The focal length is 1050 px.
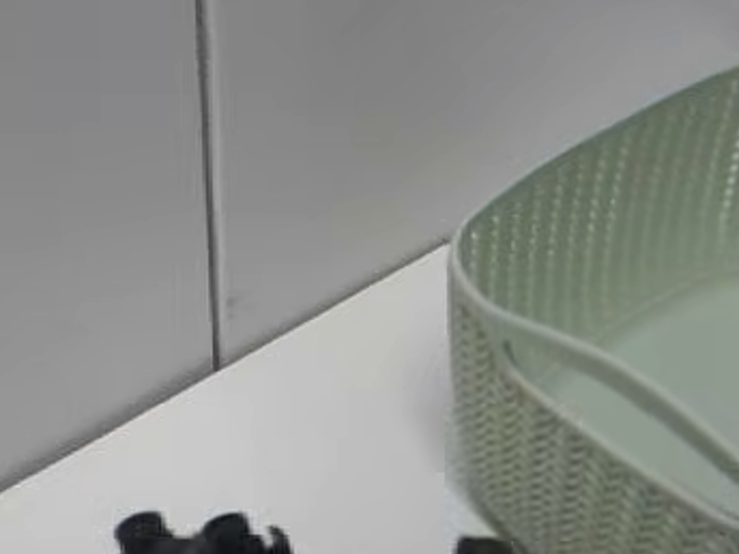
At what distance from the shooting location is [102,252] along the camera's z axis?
29.7cm

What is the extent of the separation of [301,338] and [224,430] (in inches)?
2.13

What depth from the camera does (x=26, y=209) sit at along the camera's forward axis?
0.272 meters

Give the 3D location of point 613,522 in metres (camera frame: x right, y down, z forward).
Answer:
(0.059, 0.059, 0.257)

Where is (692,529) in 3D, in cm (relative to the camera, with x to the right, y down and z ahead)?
(7.1, 5.6, 23.6)

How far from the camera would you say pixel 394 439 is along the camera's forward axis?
0.343 metres

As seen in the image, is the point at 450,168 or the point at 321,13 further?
the point at 450,168

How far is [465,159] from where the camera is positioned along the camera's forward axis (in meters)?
0.415

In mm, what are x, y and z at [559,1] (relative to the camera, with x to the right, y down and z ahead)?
(71, -104, 412)

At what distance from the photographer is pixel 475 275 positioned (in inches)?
12.12

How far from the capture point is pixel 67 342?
30.2 centimetres

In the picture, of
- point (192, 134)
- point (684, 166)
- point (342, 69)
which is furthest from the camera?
point (684, 166)

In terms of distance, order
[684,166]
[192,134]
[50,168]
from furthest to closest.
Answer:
[684,166], [192,134], [50,168]

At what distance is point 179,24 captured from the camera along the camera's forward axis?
0.281 m

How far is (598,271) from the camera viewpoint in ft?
1.227

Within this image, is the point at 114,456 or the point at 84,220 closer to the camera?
the point at 84,220

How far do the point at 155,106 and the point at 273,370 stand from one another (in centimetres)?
11.5

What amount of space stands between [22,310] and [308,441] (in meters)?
0.104

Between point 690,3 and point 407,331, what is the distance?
0.219 meters

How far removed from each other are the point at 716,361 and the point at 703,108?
0.090m

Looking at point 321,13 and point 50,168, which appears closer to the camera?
point 50,168

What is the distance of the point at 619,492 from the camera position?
0.817ft

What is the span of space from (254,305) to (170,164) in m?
0.075
